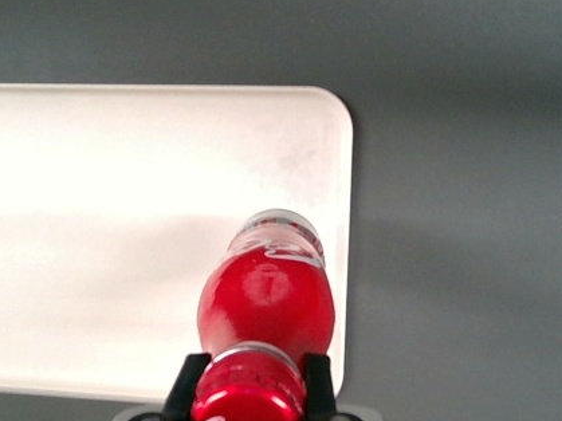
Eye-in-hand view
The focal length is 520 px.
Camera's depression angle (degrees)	81
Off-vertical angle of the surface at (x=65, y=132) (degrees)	89
